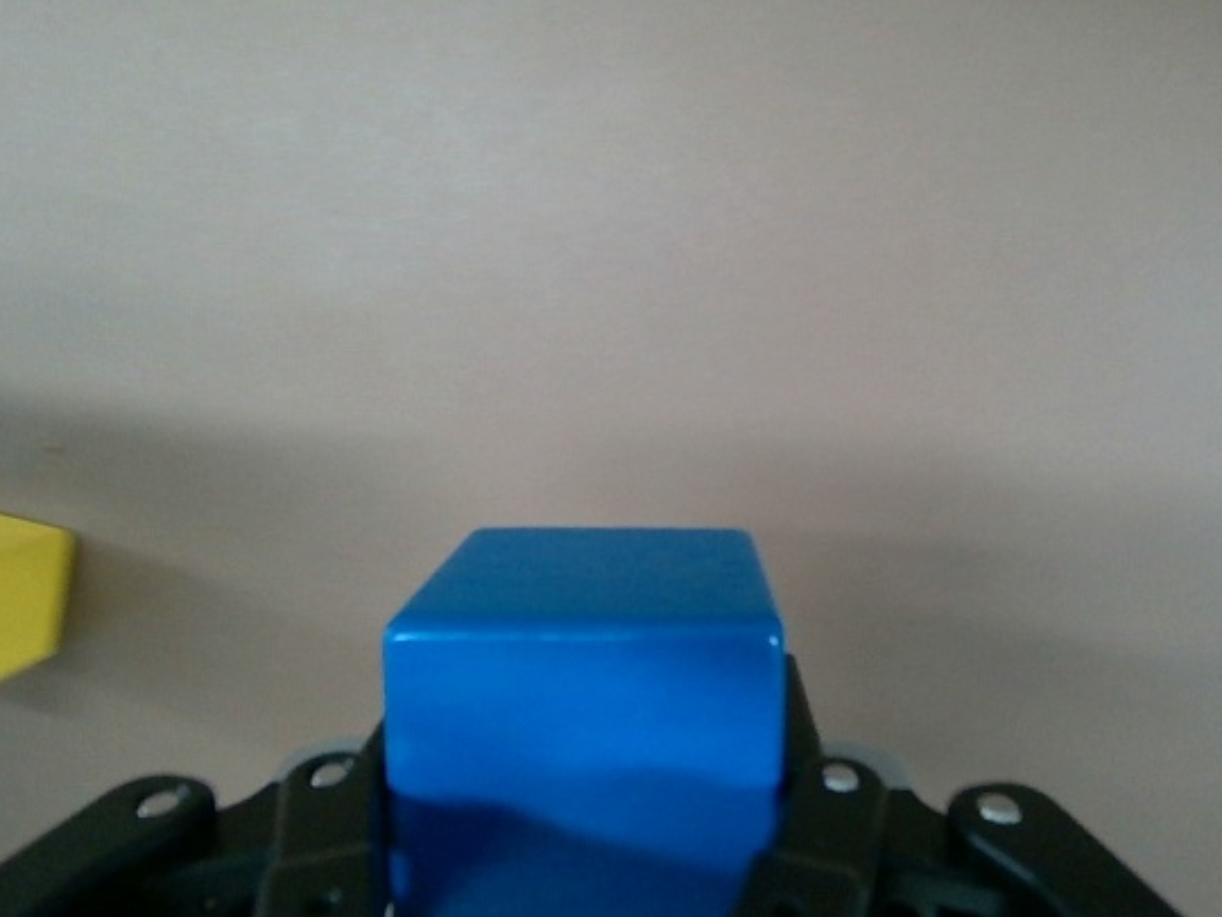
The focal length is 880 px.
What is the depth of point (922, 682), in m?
0.309
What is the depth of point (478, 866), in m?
0.109
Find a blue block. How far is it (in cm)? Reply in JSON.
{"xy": [584, 707], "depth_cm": 10.7}
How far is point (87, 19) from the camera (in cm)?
31.1
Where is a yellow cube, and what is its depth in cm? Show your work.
Position in the image: (1, 601)
Edges: (10, 517), (10, 675)
Apparent size = 675 - 517 = 158 px
Actual size ≈ 5.6 cm
Distance = focal length * actual size / apparent size = 880 * 5.6 / 158 = 31.2 cm
